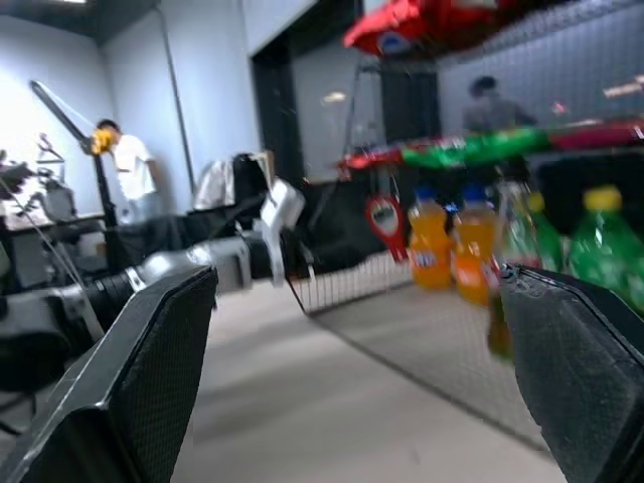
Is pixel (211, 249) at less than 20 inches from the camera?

Yes.

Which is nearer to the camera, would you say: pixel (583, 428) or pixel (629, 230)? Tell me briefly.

Of the two, pixel (583, 428) and pixel (629, 230), the one nearest the camera is pixel (583, 428).

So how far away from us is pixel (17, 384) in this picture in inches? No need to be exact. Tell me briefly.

Along the camera's viewing axis, pixel (17, 384) is 13 inches out.

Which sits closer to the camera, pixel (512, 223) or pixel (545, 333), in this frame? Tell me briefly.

Looking at pixel (512, 223) and pixel (545, 333), the camera sits closer to pixel (545, 333).

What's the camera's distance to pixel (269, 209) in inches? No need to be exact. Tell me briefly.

Seen from the camera, pixel (269, 209) lies at a depth of 19 inches.

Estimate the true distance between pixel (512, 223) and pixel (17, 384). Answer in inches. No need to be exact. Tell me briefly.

From pixel (512, 223) to pixel (17, 384) it is 18 inches.

